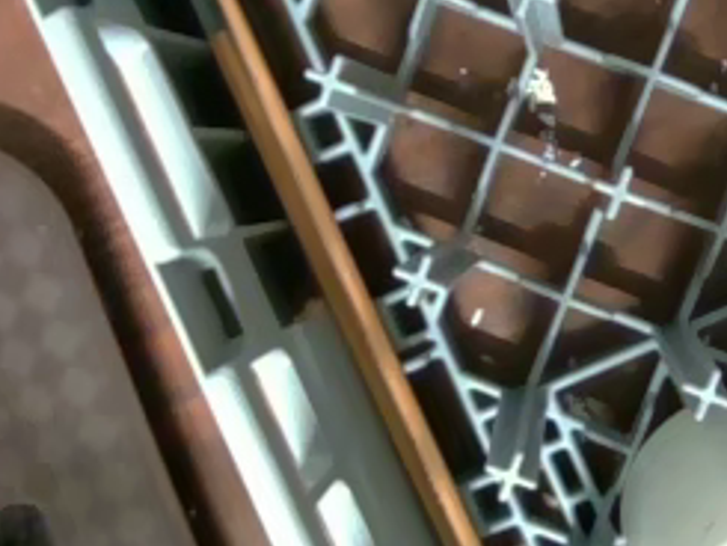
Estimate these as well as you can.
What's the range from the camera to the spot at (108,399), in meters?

0.357 meters

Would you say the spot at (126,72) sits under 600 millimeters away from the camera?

yes

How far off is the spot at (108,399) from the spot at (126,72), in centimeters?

13.9 centimeters

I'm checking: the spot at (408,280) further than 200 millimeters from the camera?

yes

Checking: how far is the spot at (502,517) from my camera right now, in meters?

0.321 meters

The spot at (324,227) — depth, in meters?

0.314 meters

